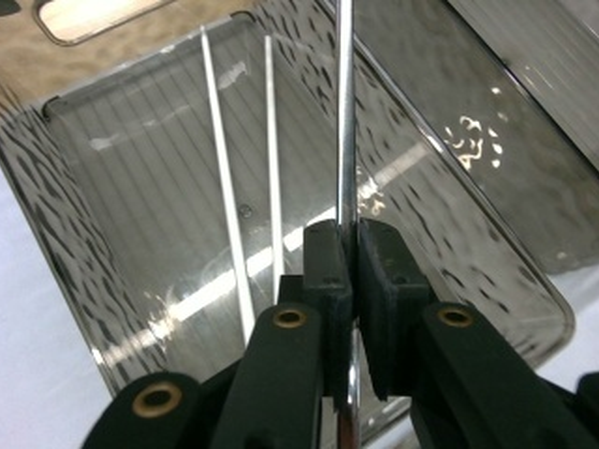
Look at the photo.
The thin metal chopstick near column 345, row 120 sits 0.09 m from the camera.
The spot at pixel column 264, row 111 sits 0.25 m from the camera.
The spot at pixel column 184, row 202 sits 0.24 m from the camera.
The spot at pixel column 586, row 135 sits 0.26 m from the camera.
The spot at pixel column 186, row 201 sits 0.24 m from the camera.
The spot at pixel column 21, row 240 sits 0.23 m from the camera.
